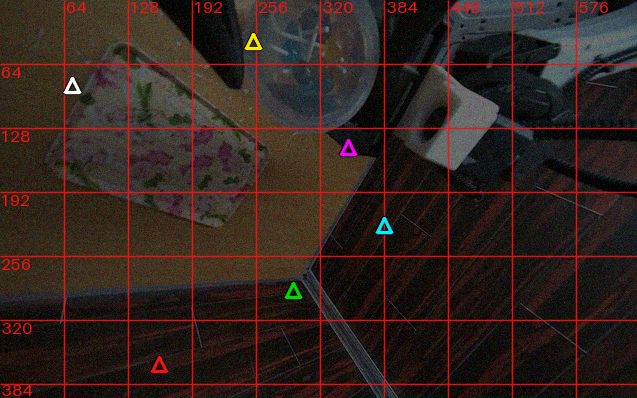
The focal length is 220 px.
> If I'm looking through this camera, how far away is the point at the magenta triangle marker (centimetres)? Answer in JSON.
{"value_cm": 18.3}
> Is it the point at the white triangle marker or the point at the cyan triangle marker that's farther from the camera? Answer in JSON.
{"value": "point at the cyan triangle marker"}
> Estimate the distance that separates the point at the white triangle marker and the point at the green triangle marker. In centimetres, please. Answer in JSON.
{"value_cm": 74.8}
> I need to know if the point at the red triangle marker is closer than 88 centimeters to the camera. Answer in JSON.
{"value": true}
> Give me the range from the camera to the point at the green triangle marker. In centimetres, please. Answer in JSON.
{"value_cm": 83.8}
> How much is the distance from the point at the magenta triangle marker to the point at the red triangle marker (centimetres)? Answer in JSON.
{"value_cm": 53.1}
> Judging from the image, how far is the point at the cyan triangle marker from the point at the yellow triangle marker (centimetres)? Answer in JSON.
{"value_cm": 73.4}
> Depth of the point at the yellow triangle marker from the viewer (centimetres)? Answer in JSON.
{"value_cm": 8.4}
